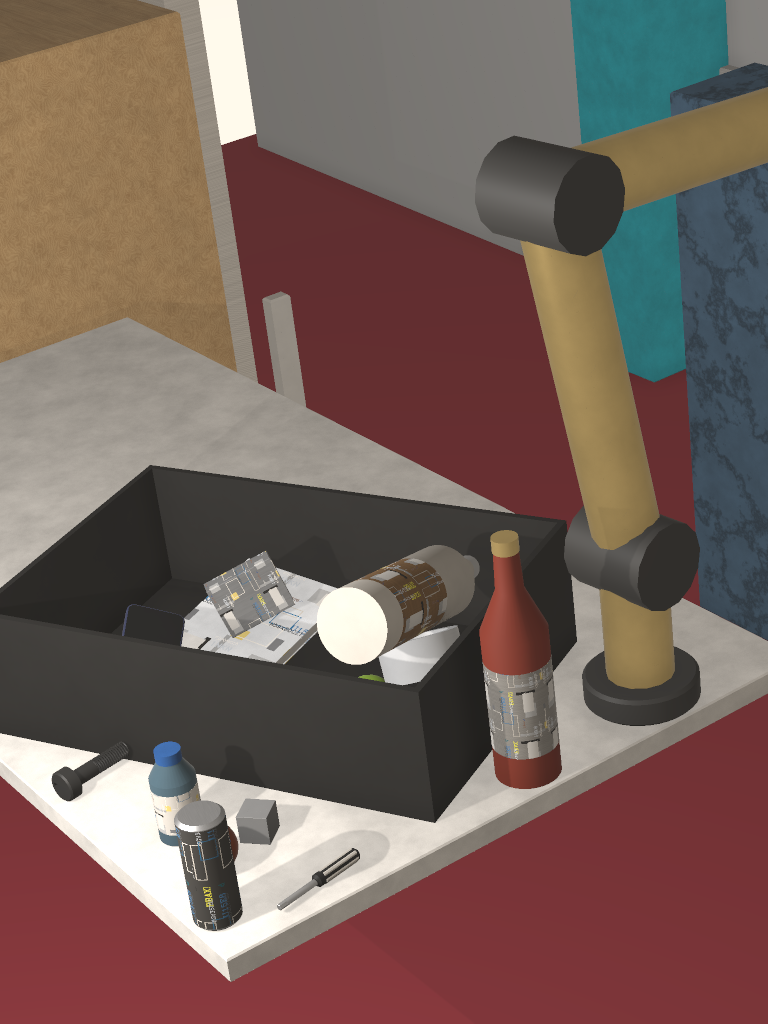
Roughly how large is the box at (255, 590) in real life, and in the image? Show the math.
Real size ≈ 8.9 cm
Edge pixels: (217, 611), (280, 577)
Size in the image = √((280 − 217)² + (611 − 577)²) = 72 px
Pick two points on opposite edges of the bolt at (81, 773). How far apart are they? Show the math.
Real size ≈ 9.9 cm
Edge pixels: (56, 791), (125, 744)
Size in the image = √((125 − 56)² + (791 − 744)²) = 83 px
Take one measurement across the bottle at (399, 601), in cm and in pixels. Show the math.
Real size ≈ 8.5 cm
Edge pixels: (383, 568), (416, 635)
Size in the image = √((416 − 383)² + (635 − 568)²) = 75 px
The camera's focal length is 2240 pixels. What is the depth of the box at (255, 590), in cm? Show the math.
Distance from the camera = focal length × real size ÷ size in the image = 2240 × 8.9 ÷ 72 = 276.9 cm
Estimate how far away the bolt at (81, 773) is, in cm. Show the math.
Distance from the camera = focal length × real size ÷ size in the image = 2240 × 9.9 ÷ 83 = 267.2 cm
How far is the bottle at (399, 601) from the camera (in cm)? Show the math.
Distance from the camera = focal length × real size ÷ size in the image = 2240 × 8.5 ÷ 75 = 253.9 cm
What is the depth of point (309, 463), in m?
3.309
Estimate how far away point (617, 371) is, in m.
2.393
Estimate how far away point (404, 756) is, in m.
2.444
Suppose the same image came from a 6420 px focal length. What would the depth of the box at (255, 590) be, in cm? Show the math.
Distance from the camera = focal length × real size ÷ size in the image = 6420 × 8.9 ÷ 72 = 793.6 cm
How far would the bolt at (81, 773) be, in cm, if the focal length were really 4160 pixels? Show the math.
Distance from the camera = focal length × real size ÷ size in the image = 4160 × 9.9 ÷ 83 = 496.2 cm
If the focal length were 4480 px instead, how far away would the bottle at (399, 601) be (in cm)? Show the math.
Distance from the camera = focal length × real size ÷ size in the image = 4480 × 8.5 ÷ 75 = 507.7 cm
